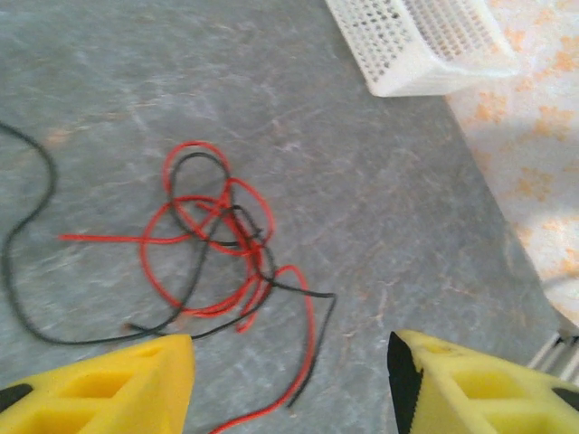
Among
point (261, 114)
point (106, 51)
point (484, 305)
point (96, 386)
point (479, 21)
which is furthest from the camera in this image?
point (479, 21)

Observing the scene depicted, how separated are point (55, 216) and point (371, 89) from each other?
1.302 feet

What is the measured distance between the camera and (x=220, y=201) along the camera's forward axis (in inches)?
11.22

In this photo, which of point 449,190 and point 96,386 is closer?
point 96,386

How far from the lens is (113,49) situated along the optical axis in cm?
29.9

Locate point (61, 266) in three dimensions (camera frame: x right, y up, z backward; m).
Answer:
(-0.141, -0.031, -0.223)

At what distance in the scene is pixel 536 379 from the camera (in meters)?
0.07

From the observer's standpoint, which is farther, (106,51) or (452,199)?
(452,199)

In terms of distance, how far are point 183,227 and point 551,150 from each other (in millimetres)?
562

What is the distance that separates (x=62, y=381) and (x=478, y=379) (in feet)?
0.27

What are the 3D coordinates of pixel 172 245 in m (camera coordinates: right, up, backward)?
(-0.084, -0.021, -0.265)

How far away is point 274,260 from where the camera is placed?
1.004ft

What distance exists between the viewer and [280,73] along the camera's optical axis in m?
0.40

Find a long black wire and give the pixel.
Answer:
(8, 262)

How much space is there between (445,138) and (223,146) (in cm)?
37.7

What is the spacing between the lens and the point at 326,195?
365mm

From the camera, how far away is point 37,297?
0.21 m

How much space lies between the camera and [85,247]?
0.23 meters
